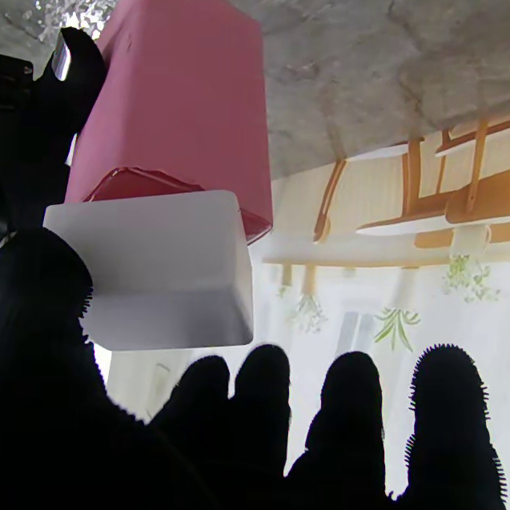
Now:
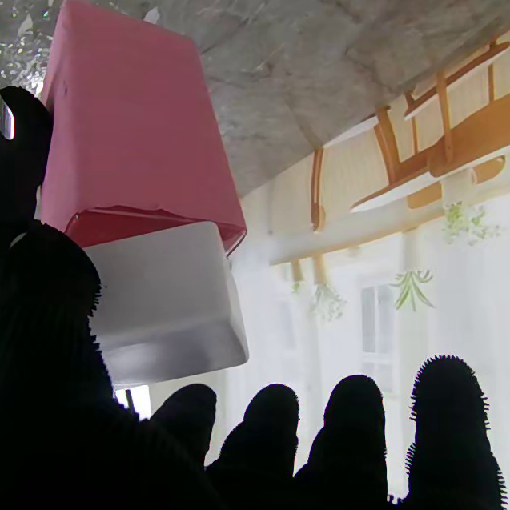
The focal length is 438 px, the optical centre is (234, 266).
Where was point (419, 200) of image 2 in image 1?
[427, 241]
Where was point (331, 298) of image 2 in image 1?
[314, 311]
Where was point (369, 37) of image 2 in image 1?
[426, 66]
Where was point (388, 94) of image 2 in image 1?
[426, 126]
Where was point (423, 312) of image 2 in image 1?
[401, 352]
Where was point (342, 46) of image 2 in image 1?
[395, 68]
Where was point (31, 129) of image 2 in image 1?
moved
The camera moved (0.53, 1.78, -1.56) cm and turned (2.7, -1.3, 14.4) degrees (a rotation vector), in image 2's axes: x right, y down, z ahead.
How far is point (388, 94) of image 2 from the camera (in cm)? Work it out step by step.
Same point in image 1: (426, 126)
Lens distortion: small
Corrected for the turn = (426, 126) rotated by (-2.7, 1.3, -14.4) degrees = (396, 103)
Disparity in y = 103 - 94 = 9 px, too small to triangulate
Estimated depth ~ 55.6 cm
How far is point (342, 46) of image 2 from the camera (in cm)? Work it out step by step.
Same point in image 1: (395, 68)
Lens distortion: small
Corrected for the turn = (395, 68) rotated by (-2.7, 1.3, -14.4) degrees = (351, 57)
Disparity in y = 57 - 46 = 11 px
Pixels from centre = 57 - 266 = -209 px
Depth = (focal length * move down - pixels from centre * move ahead) / disparity = (438 * 1.78 - (-209) * (-1.56)) / 11 = (779.64 - 326.04) / 11 = 453.6 / 11 = 41.2 cm
